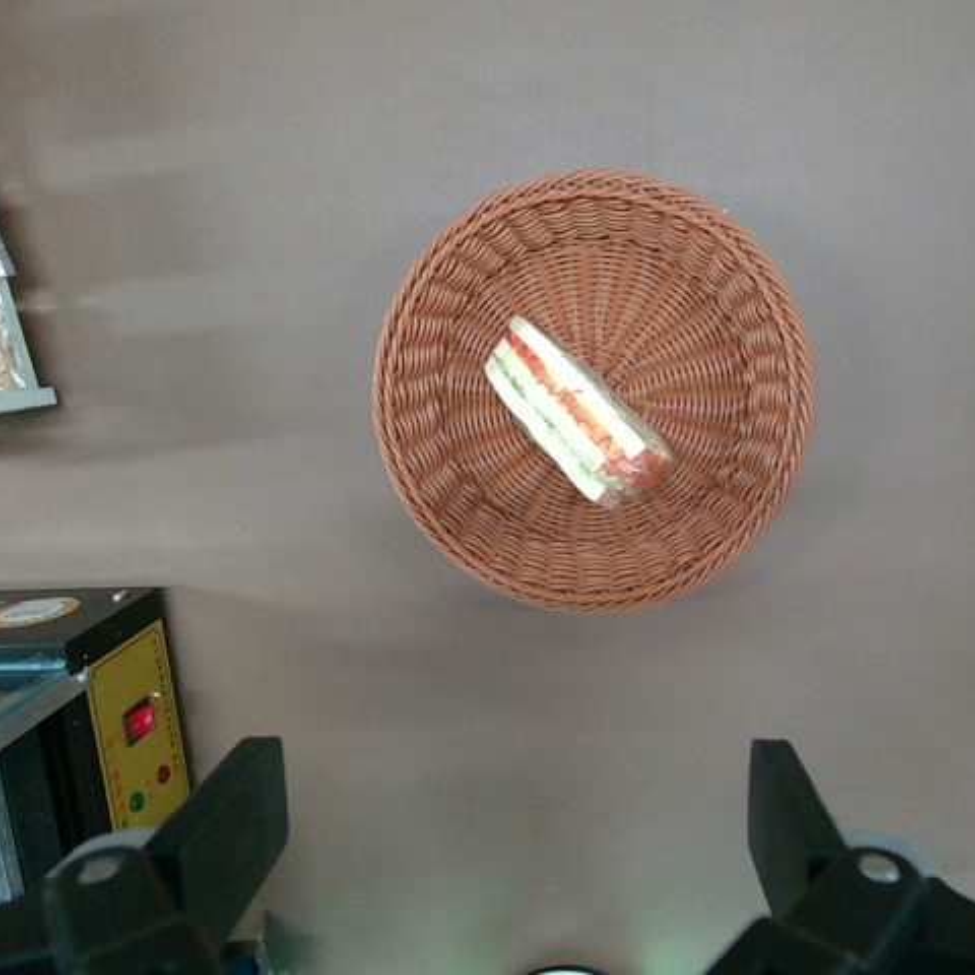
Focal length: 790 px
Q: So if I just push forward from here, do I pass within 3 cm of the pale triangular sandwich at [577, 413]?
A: no
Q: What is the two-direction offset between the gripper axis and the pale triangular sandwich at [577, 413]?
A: right 11 mm, then up 50 mm
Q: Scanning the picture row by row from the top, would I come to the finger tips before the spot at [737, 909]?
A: yes
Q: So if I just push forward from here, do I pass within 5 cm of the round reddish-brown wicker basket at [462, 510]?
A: no
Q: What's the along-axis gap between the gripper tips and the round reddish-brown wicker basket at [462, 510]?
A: 410 mm
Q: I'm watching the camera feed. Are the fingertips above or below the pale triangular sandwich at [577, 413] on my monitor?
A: below
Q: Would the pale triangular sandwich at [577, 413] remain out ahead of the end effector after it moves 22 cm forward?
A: yes
